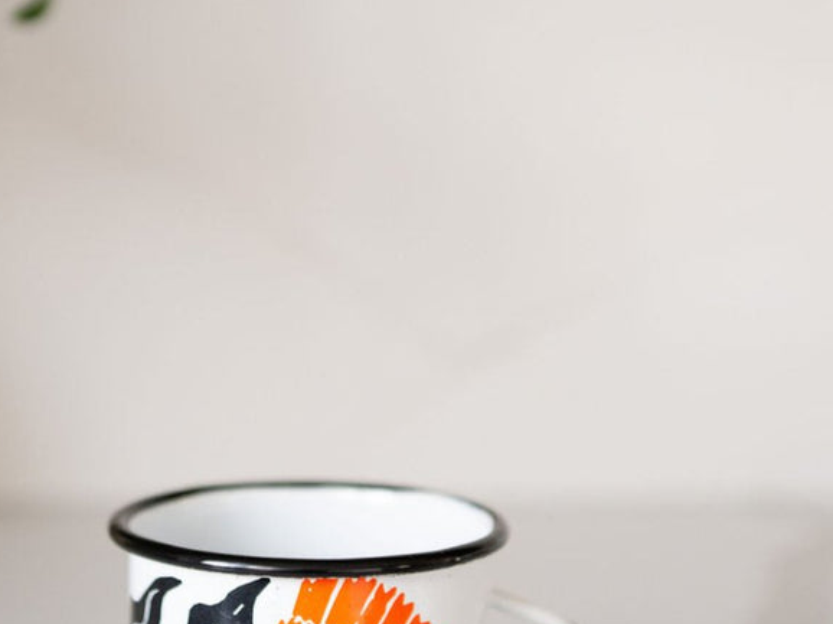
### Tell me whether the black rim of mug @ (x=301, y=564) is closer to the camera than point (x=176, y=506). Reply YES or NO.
YES

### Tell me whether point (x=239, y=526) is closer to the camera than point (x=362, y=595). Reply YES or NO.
NO

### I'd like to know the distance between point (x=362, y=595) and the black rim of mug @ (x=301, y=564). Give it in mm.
14

